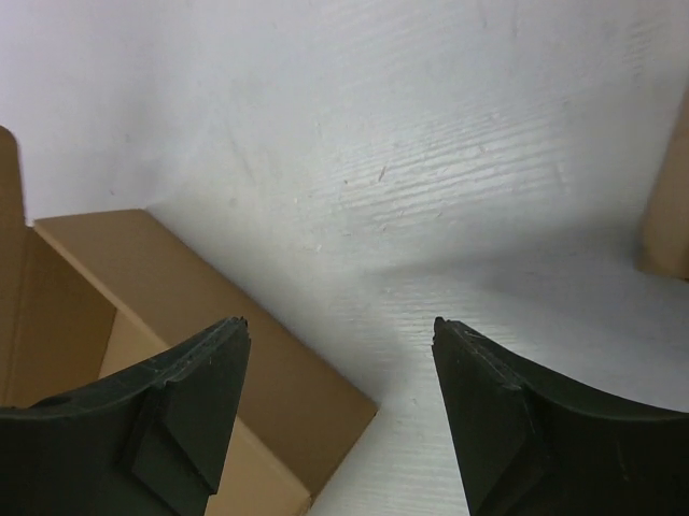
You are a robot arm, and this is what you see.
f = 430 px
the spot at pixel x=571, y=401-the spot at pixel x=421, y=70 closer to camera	The spot at pixel x=571, y=401
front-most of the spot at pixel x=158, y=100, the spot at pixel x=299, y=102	The spot at pixel x=299, y=102
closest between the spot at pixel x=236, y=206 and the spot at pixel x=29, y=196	The spot at pixel x=236, y=206
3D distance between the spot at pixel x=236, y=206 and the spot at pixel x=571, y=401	18.0 centimetres
